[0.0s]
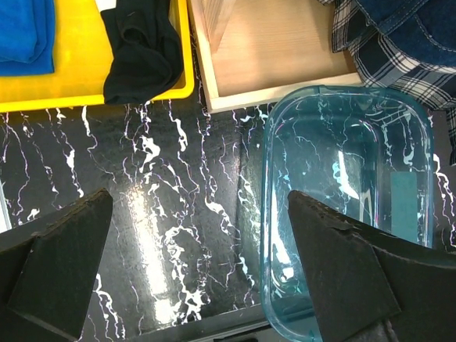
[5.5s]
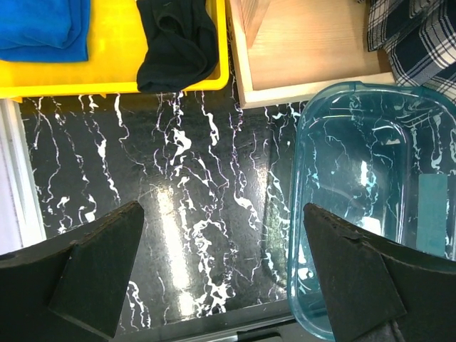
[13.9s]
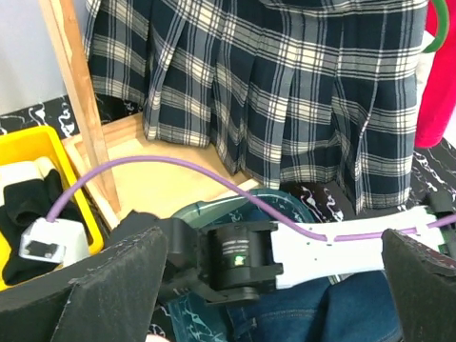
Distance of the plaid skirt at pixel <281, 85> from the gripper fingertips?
38.6 cm
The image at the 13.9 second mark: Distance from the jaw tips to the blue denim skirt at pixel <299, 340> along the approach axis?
8.0 cm
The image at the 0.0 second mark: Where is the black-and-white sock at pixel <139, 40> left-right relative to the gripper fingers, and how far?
9.7 cm to the left
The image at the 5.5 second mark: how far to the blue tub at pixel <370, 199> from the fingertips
40.5 cm
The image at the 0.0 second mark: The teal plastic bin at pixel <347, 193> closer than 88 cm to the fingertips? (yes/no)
yes
